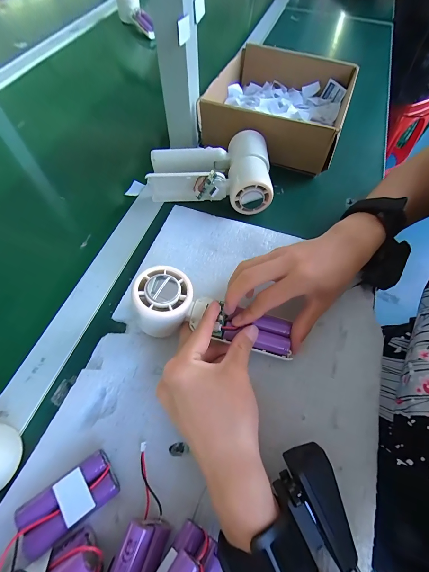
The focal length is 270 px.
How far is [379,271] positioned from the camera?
0.298 m

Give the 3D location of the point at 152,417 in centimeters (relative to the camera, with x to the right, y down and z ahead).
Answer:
(-5.7, 12.1, 24.6)

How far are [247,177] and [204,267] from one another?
0.472 feet

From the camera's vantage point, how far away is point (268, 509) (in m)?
0.162

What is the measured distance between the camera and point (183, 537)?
0.193 metres

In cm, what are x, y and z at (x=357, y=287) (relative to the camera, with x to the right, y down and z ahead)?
(16.7, 0.2, 31.0)

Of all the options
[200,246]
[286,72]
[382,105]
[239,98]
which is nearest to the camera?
[200,246]

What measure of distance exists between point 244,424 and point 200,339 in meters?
0.072

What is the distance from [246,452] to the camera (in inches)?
6.82

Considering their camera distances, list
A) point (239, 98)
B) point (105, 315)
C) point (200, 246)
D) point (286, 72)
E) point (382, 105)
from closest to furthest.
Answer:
point (105, 315) → point (200, 246) → point (239, 98) → point (286, 72) → point (382, 105)

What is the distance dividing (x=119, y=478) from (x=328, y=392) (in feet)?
0.660

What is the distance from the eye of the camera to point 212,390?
0.644 feet

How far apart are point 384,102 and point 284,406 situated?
0.784 metres

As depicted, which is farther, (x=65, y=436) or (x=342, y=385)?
(x=342, y=385)

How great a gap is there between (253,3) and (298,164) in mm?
2372

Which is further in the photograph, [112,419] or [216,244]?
[216,244]

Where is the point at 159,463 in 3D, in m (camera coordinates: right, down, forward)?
(-0.047, 0.151, 0.227)

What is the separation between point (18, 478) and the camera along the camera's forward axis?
8.56 inches

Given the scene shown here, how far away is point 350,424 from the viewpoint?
24.5 cm

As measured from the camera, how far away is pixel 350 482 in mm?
222

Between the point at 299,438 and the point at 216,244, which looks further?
the point at 216,244

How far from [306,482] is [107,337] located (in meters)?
0.215

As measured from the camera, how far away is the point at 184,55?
1.051 feet
